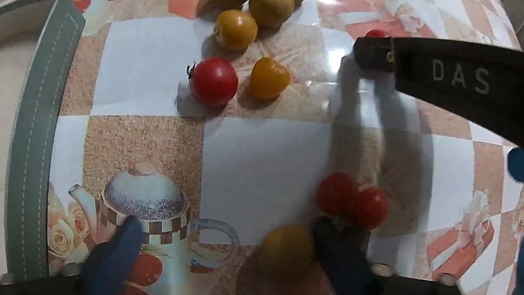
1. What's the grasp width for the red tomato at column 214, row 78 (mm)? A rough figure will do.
23 millimeters
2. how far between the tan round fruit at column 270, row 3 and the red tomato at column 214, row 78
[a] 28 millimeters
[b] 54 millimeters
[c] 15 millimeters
b
